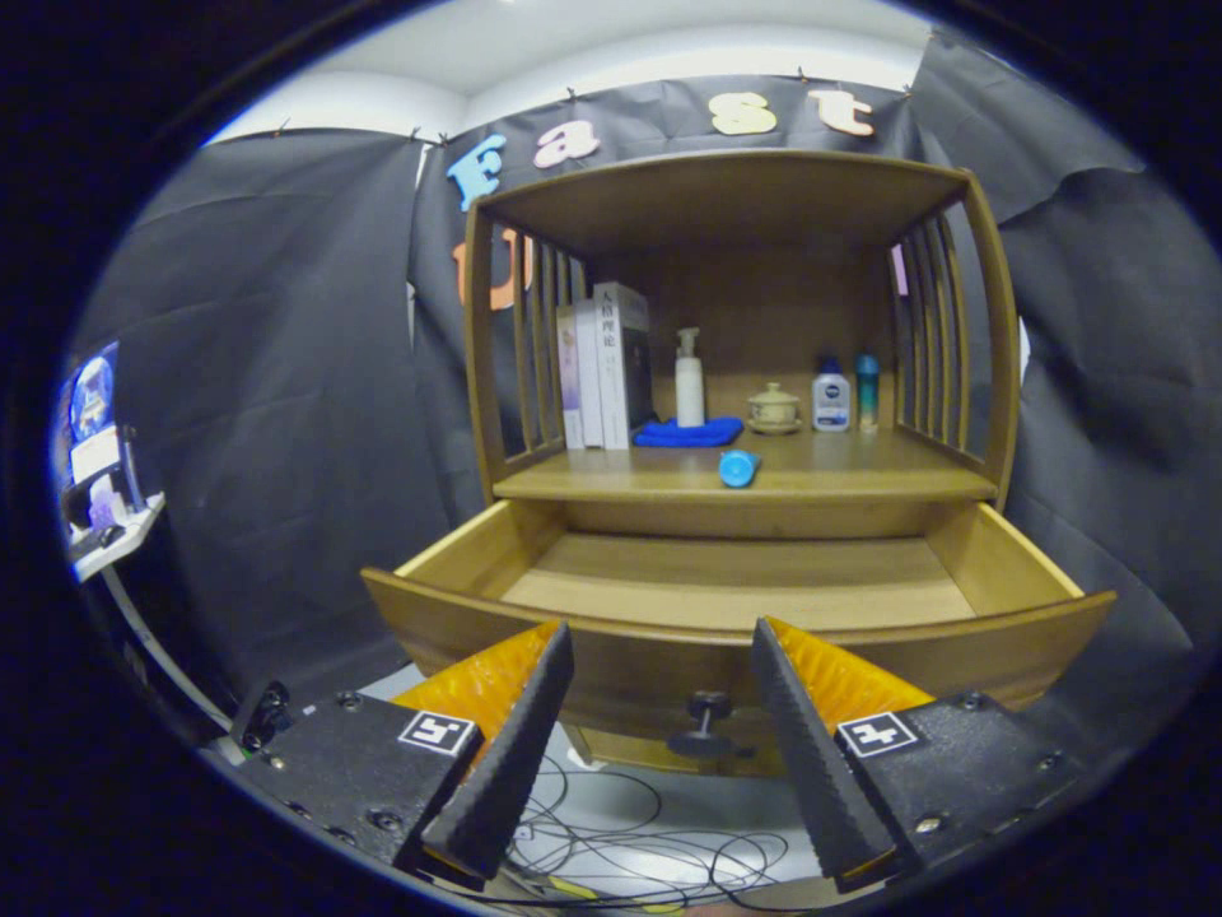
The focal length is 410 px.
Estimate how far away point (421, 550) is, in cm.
110.6
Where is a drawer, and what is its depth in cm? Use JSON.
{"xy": [945, 600], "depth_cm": 31.2}
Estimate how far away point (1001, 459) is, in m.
0.296
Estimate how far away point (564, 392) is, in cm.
58.1
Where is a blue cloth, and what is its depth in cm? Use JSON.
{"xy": [662, 434], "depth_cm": 58.7}
